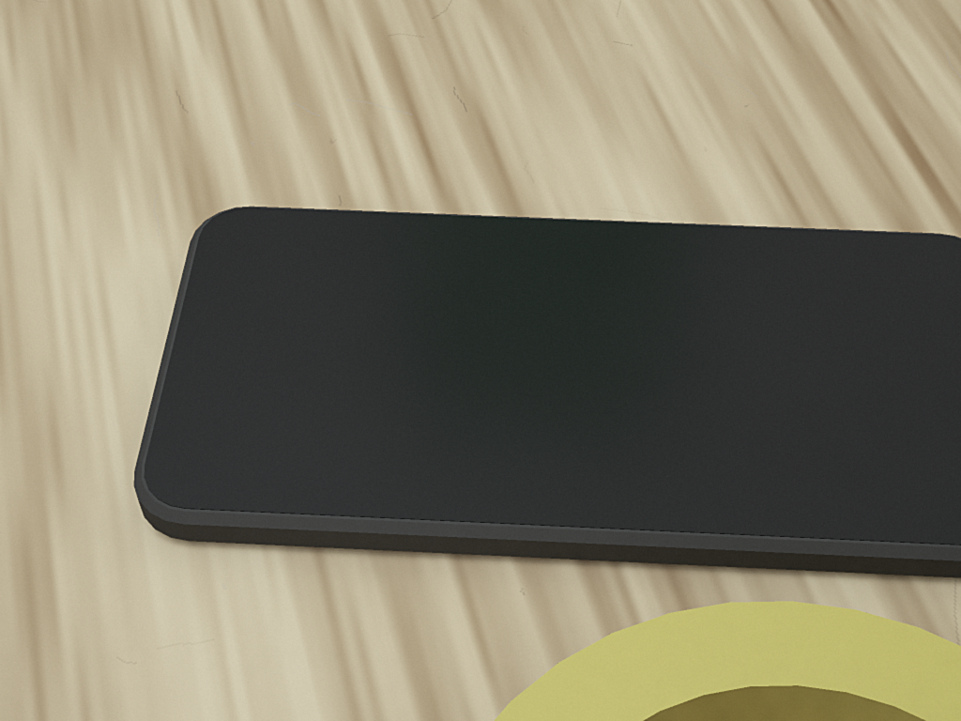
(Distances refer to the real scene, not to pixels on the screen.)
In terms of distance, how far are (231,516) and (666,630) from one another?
75 mm

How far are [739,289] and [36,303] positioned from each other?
5.14 inches

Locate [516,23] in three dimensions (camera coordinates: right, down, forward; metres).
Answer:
(0.008, -0.074, 0.343)

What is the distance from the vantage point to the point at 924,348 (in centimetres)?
27.3

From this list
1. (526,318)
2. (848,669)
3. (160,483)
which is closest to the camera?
(848,669)

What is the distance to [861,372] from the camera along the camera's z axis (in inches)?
10.60

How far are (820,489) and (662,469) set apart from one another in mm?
26

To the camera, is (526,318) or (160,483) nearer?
(160,483)

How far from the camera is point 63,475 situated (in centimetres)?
26.6

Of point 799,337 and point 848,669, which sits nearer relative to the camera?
point 848,669

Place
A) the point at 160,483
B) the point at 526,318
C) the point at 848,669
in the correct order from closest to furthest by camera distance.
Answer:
the point at 848,669 → the point at 160,483 → the point at 526,318

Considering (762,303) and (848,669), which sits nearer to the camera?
(848,669)

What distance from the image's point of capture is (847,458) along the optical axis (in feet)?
0.845

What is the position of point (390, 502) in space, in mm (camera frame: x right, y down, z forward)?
(-15, 23, 252)

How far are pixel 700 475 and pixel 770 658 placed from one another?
0.149ft

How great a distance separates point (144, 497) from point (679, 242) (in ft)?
0.354

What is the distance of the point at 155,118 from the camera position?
323mm

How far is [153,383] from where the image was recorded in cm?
27.9

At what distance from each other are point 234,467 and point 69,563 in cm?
3.1

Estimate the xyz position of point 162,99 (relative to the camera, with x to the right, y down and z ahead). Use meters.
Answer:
(-0.067, -0.055, 0.327)

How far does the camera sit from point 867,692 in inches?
8.40

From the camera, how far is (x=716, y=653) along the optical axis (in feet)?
0.712

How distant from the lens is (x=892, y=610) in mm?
249
